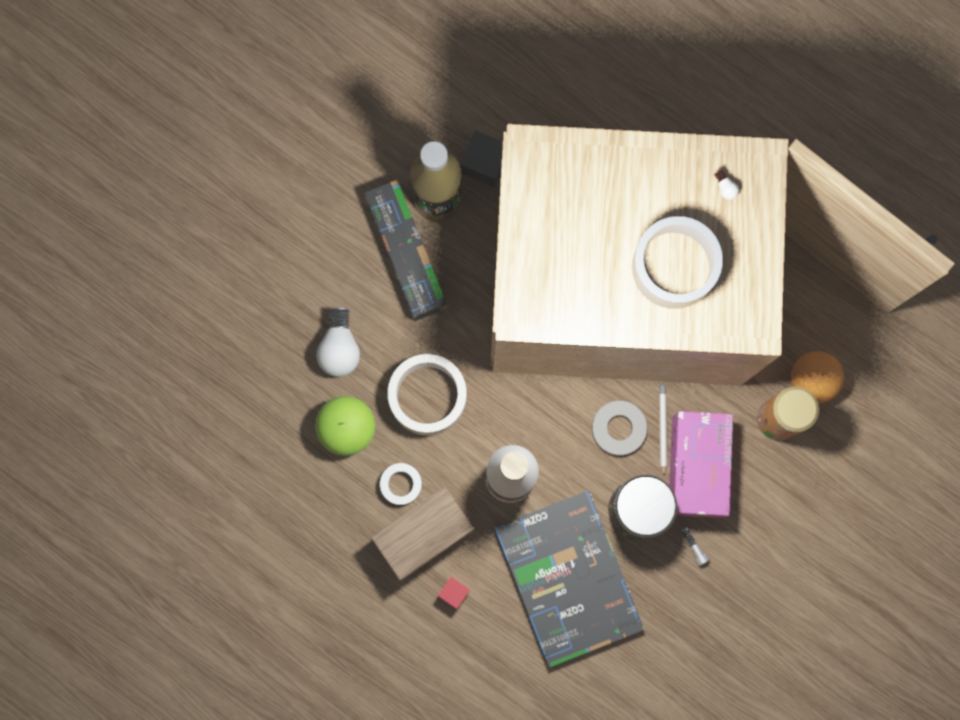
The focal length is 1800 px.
(1) How far off is the bulb located at <726, 185> from whoever took this picture? Write numbers in words.
Solution: One hundred ninety-six centimetres
(2) distance from camera to the block located at <422, 533>? Write numbers in words.
Solution: Two hundred sixteen centimetres
(3) How far is the book located at <569, 578> from me, looking through this camera? Write numbers in words.
Solution: Two hundred twenty centimetres
(4) How far is the bulb located at <726, 185> to the block located at <422, 533>? Write numbers in words.
Solution: Fifty-six centimetres
(5) how far away is point <779, 584> from the camera in this shot
Write numbers in words.
Solution: Two hundred twenty-one centimetres
(6) Distance between point <3, 354> and the book located at <569, 578> please
Write numbers in words.
Solution: Seventy-six centimetres
(7) What's the 3D distance point <367, 197> to point <600, 614>? Write numbers in words.
Solution: Fifty-nine centimetres
